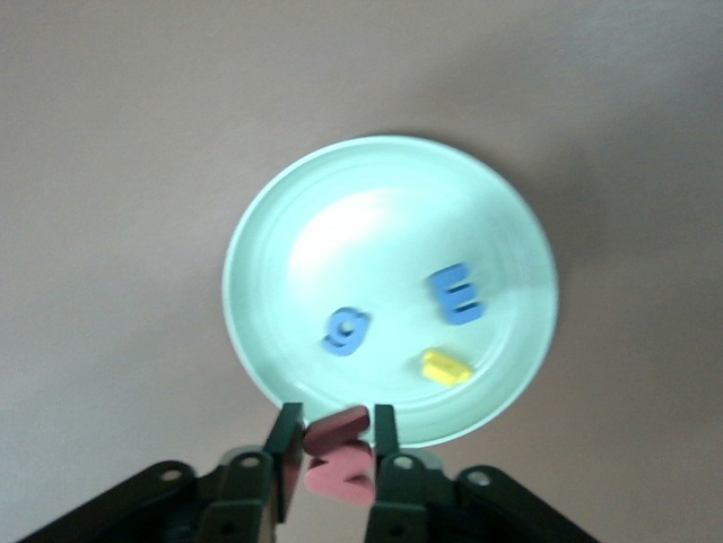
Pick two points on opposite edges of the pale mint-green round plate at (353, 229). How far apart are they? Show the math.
Physical size ≈ 19.8 cm
Edge pixels: (231, 244), (553, 328)
Size in pixels = √((553 - 231)² + (328 - 244)²) = 333 px
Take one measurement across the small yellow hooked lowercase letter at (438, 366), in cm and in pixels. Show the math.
Physical size ≈ 3.1 cm
Edge pixels: (423, 359), (465, 380)
Size in pixels = √((465 - 423)² + (380 - 359)²) = 47 px
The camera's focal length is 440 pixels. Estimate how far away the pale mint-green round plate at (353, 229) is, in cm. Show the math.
Distance = focal length · physical size / size in pixels = 440 · 19.8 / 333 = 26.2 cm
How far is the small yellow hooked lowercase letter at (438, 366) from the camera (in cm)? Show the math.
Distance = focal length · physical size / size in pixels = 440 · 3.1 / 47 = 29.0 cm
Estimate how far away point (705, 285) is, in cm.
26.3
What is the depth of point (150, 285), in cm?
31.0
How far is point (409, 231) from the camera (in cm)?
27.1
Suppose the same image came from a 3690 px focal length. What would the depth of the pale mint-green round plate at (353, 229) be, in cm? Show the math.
Distance = focal length · physical size / size in pixels = 3690 · 19.8 / 333 = 219.4 cm
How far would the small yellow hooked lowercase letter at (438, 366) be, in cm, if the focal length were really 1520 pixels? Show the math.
Distance = focal length · physical size / size in pixels = 1520 · 3.1 / 47 = 100.3 cm
